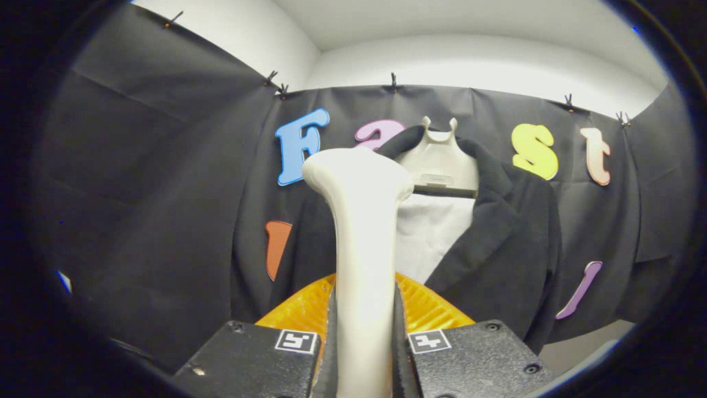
**From the camera, how far is pixel (498, 232) in centimeters? Just the number.**
21.2

**Between the dark jacket located at (507, 244) and the garment steamer located at (360, 265), which is nearer the lens?**
garment steamer

**Checking: how far is pixel (359, 260) from my camera right now in centimeters? Just the number.**
11.5

**which is nearer, pixel (394, 279) or pixel (257, 315)**
pixel (394, 279)

**Checking: how far is pixel (367, 228) from my camera right now in centimeters? Just the number.**
12.5

**distance camera pixel (290, 310)
Report lengths in centimeters. Just the number.**
9.3

**What's the distance from my viewpoint to pixel (295, 237) in centimeters? Just the number.**
29.6

